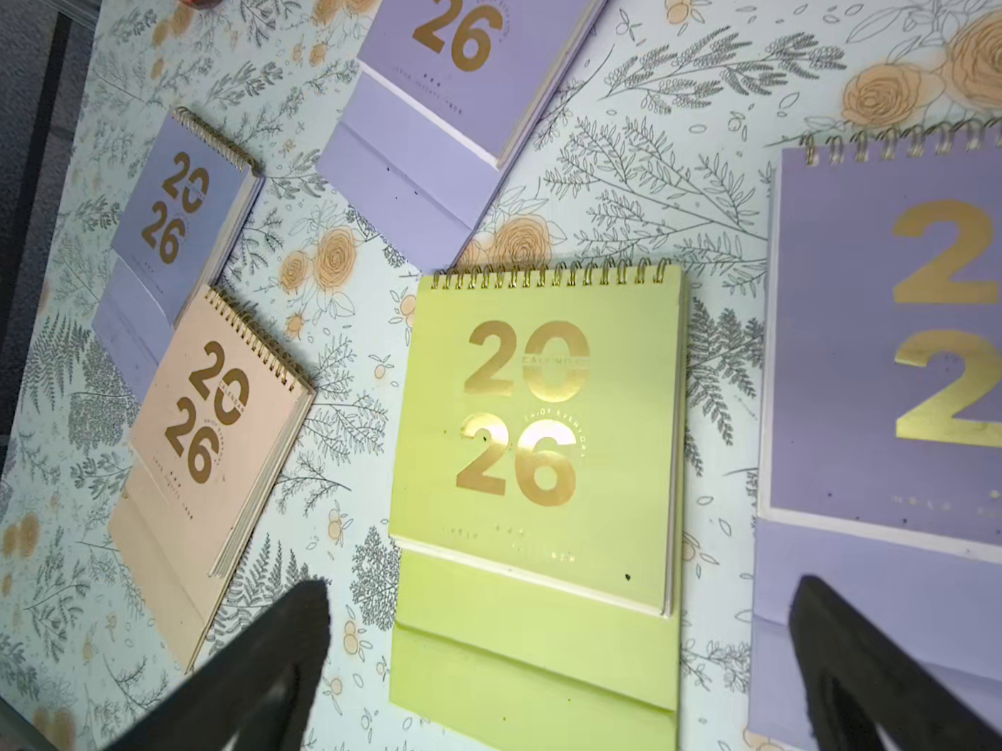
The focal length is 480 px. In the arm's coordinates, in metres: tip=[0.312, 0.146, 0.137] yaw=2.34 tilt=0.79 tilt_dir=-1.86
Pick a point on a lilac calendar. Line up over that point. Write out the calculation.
Lilac calendar: at (998, 288)
Spot straight below the gripper: (681, 519)
Offset right in the image ≈ 0.115 m
Offset up in the image ≈ 0.080 m
Image right, in the arm's axes = (cos(yaw), sin(yaw)) = (cos(2.34), sin(2.34)) = (-0.696, 0.718)
Image up, in the arm's axes = (-sin(yaw), cos(yaw)) = (-0.718, -0.696)
Move = offset right · image right + offset up · image up = 0.115 · (-0.696, 0.718) + 0.080 · (-0.718, -0.696) = (-0.137, 0.027) m
Goal = tip + move = (0.312, 0.146) + (-0.137, 0.027) = (0.175, 0.173) m
Length of the move = √((-0.137)² + 0.027²) = 0.140 m
Lined up before the move (within 0.02 m)? 0.140 ≥ 0.02, so no
